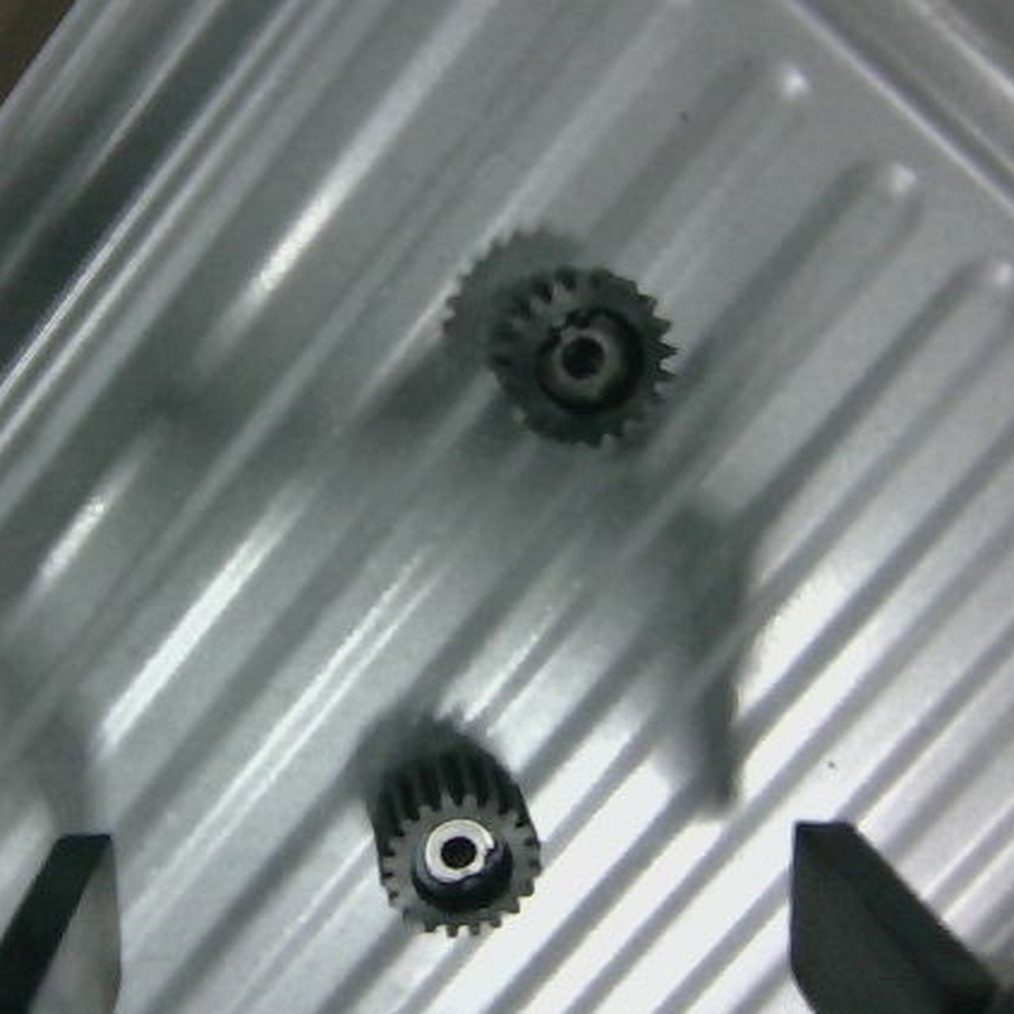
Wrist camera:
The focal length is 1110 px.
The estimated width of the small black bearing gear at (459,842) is 2.0 centimetres.
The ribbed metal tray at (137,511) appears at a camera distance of 14.3 centimetres.
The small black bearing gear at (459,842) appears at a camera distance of 14.7 centimetres.
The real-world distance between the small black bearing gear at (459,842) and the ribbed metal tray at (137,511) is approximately 6.1 centimetres.
